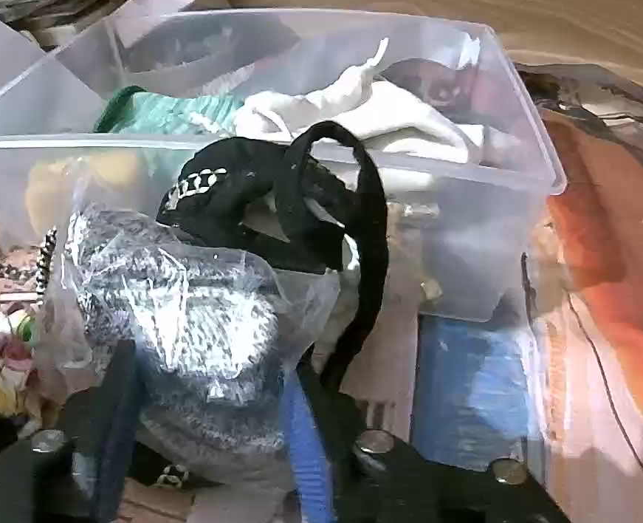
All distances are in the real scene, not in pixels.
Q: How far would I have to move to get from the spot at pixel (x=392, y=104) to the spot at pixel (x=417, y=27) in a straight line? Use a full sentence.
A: A string stretched from the spot at pixel (x=392, y=104) to the spot at pixel (x=417, y=27) would measure 80 millimetres.
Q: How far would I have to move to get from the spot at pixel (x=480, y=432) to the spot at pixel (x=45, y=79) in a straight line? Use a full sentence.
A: A string stretched from the spot at pixel (x=480, y=432) to the spot at pixel (x=45, y=79) would measure 277 millimetres.
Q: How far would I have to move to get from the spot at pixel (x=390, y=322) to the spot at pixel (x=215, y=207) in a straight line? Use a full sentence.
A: A string stretched from the spot at pixel (x=390, y=322) to the spot at pixel (x=215, y=207) would measure 87 millimetres.
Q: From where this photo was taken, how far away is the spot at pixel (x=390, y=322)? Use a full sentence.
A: The camera is separated from the spot at pixel (x=390, y=322) by 177 millimetres.
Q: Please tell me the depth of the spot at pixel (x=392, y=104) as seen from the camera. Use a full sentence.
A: The distance from the camera to the spot at pixel (x=392, y=104) is 199 millimetres.
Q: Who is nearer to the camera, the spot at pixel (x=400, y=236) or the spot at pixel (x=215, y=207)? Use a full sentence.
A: Between the spot at pixel (x=400, y=236) and the spot at pixel (x=215, y=207), the lens is nearest to the spot at pixel (x=215, y=207).
